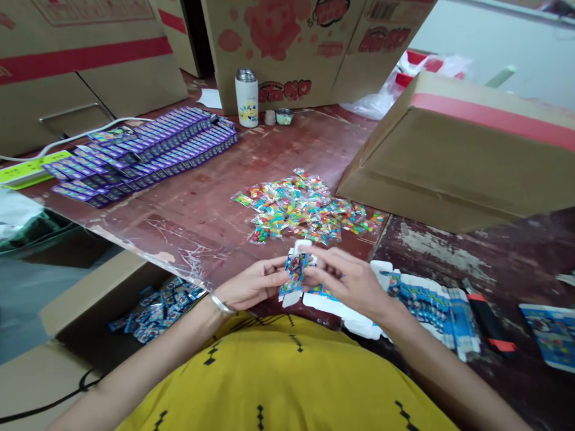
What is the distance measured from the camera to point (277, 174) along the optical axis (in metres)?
0.56

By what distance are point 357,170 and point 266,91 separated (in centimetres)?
54.6

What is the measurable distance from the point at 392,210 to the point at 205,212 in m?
0.50

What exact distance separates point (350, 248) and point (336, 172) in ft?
1.10

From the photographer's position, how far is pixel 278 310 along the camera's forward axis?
0.36 metres

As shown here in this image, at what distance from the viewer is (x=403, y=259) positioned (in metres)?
0.47

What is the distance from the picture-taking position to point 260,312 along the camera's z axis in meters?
0.36

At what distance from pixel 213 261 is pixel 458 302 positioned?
1.722ft

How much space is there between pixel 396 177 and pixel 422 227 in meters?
0.25

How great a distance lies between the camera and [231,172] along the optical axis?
537 mm

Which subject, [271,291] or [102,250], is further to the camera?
[102,250]

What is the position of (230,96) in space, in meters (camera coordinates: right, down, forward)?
(-0.180, -0.500, 0.588)

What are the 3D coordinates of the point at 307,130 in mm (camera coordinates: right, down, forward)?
(76, -428, 711)

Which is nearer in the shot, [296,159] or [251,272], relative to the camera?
[251,272]

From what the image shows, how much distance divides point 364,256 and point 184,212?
0.46 meters

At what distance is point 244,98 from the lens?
561 mm

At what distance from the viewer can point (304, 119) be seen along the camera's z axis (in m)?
0.75

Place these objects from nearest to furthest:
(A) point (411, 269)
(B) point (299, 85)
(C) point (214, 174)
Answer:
(A) point (411, 269)
(C) point (214, 174)
(B) point (299, 85)

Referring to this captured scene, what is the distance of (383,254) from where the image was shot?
18.27 inches

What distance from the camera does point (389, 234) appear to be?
500 millimetres

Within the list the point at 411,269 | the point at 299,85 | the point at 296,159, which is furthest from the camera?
the point at 299,85

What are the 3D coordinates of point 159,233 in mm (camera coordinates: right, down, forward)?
(-280, 52, 415)

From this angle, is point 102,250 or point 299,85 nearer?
point 299,85
